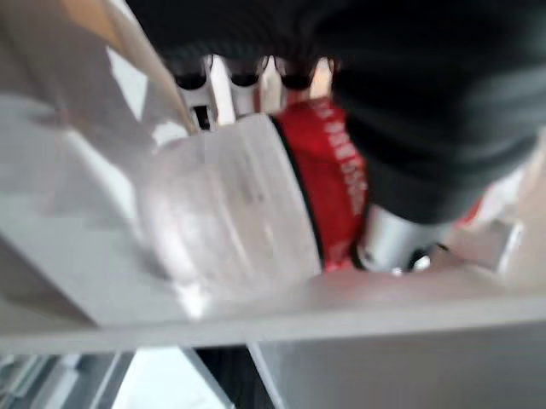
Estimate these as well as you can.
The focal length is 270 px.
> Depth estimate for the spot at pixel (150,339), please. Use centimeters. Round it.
12 cm
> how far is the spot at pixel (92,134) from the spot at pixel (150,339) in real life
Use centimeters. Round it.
9 cm
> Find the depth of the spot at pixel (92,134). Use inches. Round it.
4 in
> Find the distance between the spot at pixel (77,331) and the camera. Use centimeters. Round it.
12 cm
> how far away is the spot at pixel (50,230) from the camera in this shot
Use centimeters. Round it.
10 cm
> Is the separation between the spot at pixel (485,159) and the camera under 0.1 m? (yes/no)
Yes
